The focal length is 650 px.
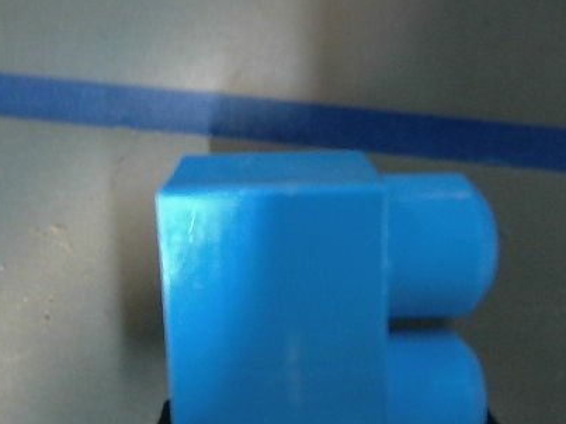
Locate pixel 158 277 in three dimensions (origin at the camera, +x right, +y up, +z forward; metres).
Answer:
(-0.031, -0.016, 0.160)

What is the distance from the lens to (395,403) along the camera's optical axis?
11.7cm

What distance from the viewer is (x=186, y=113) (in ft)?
0.494

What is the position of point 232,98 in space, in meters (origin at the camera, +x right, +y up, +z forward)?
(-0.012, 0.026, 0.149)

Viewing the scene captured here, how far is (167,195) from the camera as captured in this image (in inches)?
3.98

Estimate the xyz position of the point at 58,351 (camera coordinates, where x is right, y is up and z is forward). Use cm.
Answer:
(-5.7, -3.5, 16.6)

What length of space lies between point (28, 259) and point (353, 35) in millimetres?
95

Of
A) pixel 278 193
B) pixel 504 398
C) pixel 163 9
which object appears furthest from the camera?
pixel 504 398

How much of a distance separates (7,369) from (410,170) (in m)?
0.113

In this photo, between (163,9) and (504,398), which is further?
(504,398)

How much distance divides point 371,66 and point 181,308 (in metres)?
0.074

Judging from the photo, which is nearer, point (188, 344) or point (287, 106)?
point (188, 344)

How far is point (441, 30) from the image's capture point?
5.69 inches

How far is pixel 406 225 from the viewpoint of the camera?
4.35 inches

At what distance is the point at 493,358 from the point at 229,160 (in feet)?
0.285

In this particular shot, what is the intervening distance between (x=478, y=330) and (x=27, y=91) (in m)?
0.122

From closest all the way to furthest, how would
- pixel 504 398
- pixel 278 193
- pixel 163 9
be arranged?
pixel 278 193 → pixel 163 9 → pixel 504 398

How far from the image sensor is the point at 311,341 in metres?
0.107

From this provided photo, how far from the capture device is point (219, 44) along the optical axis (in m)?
0.146

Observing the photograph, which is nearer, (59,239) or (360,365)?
(360,365)

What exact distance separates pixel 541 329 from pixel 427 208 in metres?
0.070

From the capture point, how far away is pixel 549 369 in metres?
0.164

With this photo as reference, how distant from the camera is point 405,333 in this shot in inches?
5.04
